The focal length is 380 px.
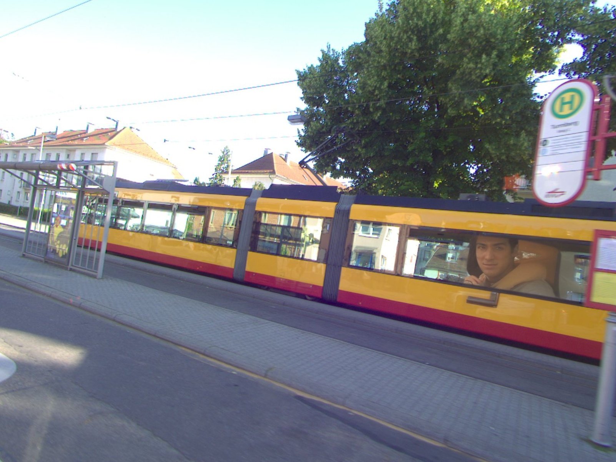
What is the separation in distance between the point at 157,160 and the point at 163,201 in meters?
42.6

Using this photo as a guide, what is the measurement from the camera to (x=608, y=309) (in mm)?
3660

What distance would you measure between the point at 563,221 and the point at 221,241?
9847mm

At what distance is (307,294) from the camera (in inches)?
438

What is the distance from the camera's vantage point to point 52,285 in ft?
24.6

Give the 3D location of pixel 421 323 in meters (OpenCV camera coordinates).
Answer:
(3.27, 2.56, 10.92)

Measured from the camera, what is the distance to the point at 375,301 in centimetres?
1006

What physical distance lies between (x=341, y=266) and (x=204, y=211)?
28.0 feet

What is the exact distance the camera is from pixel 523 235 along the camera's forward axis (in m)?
8.61

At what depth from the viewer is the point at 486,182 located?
1472cm

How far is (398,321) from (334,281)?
2072mm

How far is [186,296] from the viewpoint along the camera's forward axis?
362 inches

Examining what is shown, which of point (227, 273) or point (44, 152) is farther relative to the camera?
point (44, 152)

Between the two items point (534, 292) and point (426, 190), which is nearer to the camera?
point (534, 292)

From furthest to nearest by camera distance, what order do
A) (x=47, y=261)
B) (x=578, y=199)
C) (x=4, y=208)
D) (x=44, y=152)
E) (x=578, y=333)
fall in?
1. (x=44, y=152)
2. (x=4, y=208)
3. (x=47, y=261)
4. (x=578, y=333)
5. (x=578, y=199)

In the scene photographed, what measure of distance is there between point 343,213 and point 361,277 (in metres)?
1.85

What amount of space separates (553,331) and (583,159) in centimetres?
531

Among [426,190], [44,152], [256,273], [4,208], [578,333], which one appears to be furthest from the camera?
[44,152]

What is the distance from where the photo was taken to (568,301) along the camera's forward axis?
799 cm

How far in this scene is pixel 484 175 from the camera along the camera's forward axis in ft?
46.3

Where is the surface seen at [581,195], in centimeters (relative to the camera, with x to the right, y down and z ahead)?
(289, -35, 406)

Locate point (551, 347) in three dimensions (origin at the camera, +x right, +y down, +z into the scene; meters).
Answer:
(5.12, 2.37, 8.01)

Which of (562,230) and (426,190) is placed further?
(426,190)
